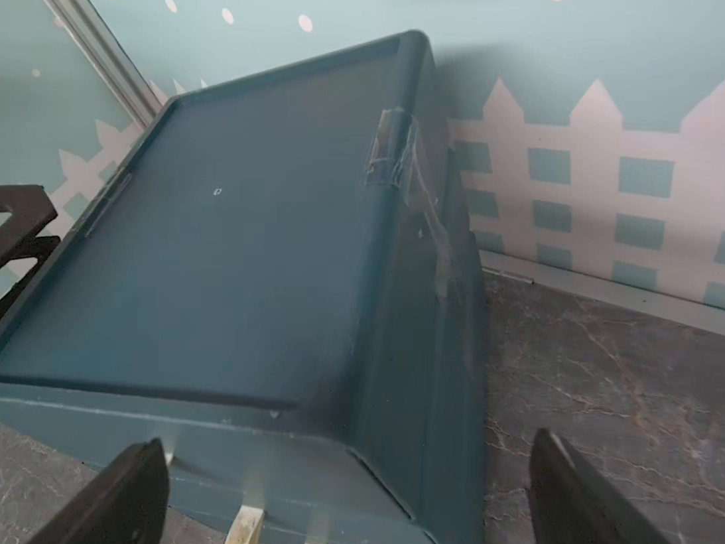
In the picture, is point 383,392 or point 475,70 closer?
point 383,392

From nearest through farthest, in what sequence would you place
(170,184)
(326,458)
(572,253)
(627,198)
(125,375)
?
(326,458)
(125,375)
(170,184)
(627,198)
(572,253)

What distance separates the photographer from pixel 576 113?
0.962ft

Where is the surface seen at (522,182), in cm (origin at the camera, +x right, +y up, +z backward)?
(12.7, 6.9, -36.0)

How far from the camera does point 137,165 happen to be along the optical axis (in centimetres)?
25.4

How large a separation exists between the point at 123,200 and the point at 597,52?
0.282 m

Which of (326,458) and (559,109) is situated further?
(559,109)

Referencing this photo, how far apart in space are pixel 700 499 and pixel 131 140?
0.685m

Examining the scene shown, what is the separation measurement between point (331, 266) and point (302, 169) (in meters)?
0.059

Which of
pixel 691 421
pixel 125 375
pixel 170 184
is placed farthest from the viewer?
pixel 691 421

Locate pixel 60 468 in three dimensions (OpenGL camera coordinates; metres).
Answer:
(-0.296, -0.176, -0.438)

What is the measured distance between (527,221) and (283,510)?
11.38 inches

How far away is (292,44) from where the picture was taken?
383 millimetres

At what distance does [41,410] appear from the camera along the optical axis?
0.164 meters

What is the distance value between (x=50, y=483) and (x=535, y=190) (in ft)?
1.664

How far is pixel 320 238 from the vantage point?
0.538ft

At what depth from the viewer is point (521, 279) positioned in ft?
1.284

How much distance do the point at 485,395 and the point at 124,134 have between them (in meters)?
0.564

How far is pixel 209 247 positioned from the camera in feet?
0.602

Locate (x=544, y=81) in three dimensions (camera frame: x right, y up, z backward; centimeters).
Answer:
(11.8, 11.7, -28.8)

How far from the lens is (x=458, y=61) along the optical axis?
12.17 inches

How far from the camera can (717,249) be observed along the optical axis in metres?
0.313
